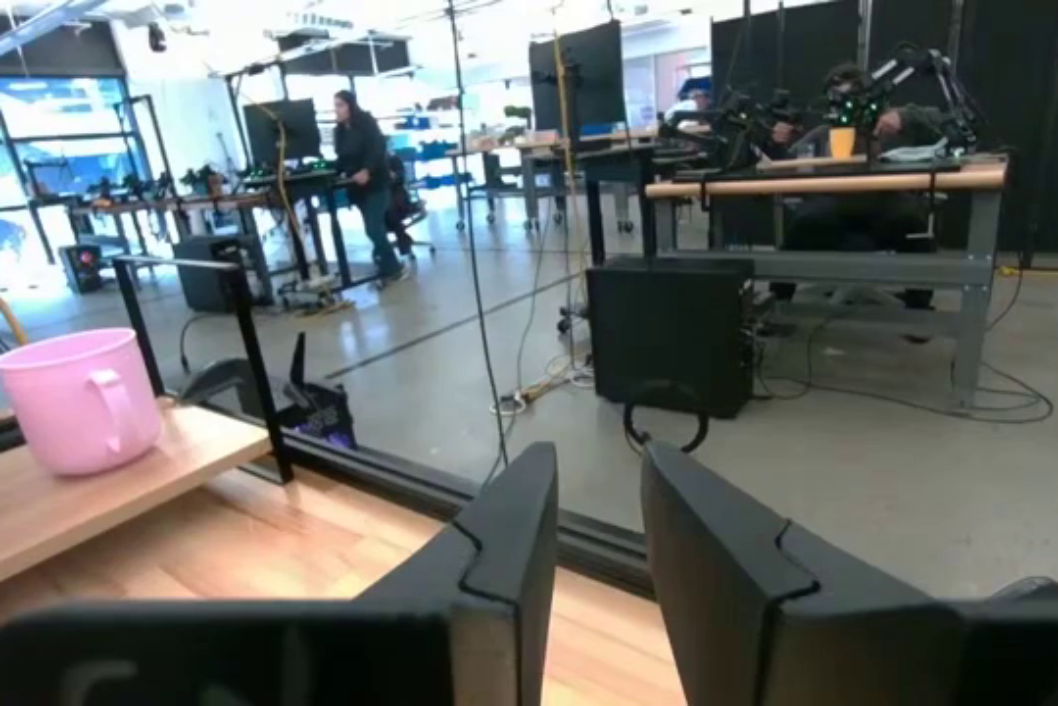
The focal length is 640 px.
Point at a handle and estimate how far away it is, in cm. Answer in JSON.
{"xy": [106, 381], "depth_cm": 44.2}
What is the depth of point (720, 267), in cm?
240.0
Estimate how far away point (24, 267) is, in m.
4.691
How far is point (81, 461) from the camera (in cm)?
44.7
